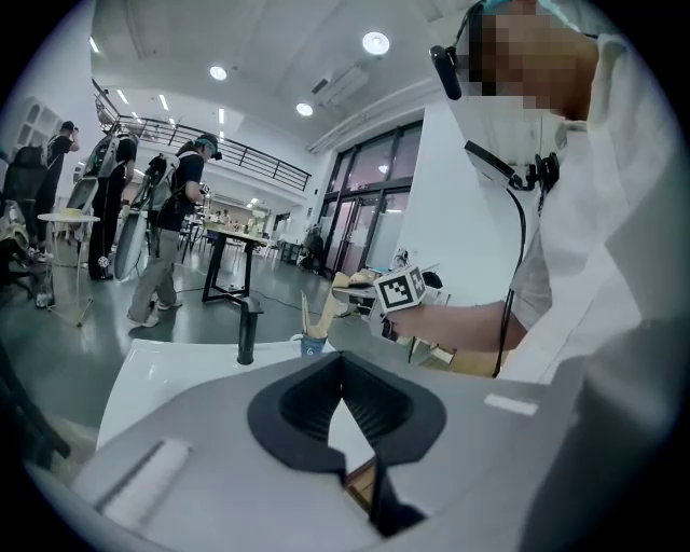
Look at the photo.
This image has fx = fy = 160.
pixel of the cup: <314, 346>
